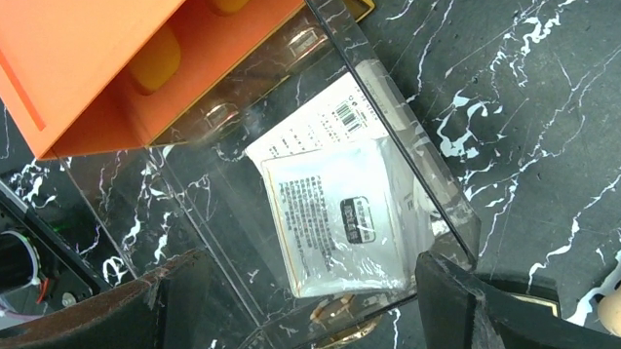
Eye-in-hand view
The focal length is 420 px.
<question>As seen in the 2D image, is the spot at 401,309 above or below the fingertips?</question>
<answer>Below.</answer>
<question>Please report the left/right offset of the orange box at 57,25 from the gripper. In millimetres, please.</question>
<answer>118 millimetres to the left.</answer>
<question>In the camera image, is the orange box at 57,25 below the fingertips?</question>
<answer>No.</answer>
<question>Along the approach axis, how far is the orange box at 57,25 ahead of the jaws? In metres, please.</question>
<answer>About 0.108 metres.</answer>
